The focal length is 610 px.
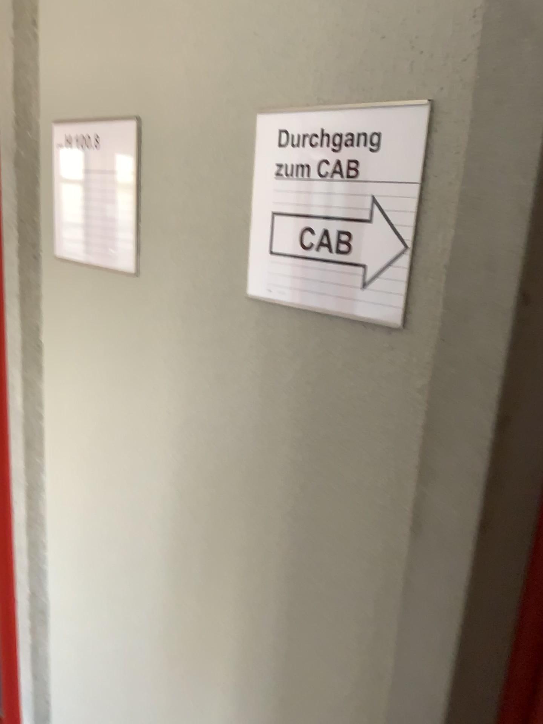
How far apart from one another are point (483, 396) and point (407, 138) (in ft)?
0.82

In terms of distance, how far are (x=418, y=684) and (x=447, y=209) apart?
18.6 inches

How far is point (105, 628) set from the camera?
1.07 meters

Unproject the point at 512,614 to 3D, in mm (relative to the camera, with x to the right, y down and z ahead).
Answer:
(251, 270, 630)

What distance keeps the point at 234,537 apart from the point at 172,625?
0.24 m

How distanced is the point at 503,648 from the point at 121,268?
0.69m

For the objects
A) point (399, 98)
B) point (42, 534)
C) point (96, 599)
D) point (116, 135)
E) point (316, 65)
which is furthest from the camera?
point (42, 534)

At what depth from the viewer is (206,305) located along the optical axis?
792 millimetres

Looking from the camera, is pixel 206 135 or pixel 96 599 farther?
pixel 96 599

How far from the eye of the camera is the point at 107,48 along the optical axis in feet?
2.81

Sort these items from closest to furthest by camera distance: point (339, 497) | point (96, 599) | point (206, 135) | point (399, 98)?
point (399, 98)
point (339, 497)
point (206, 135)
point (96, 599)

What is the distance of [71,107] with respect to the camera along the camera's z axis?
3.07ft

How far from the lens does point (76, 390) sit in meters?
1.03

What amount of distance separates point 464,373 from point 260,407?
0.29 meters

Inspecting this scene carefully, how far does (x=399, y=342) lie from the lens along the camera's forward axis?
613 mm

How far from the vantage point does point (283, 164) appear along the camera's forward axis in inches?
26.4

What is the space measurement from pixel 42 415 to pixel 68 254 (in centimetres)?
31

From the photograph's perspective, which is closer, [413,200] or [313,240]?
[413,200]

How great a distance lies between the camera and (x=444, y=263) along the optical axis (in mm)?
560

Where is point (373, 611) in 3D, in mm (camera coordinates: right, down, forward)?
(115, 288, 680)

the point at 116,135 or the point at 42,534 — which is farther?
the point at 42,534

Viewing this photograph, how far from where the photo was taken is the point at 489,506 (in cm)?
54

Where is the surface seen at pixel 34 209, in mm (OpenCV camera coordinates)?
(-395, -242, 1011)
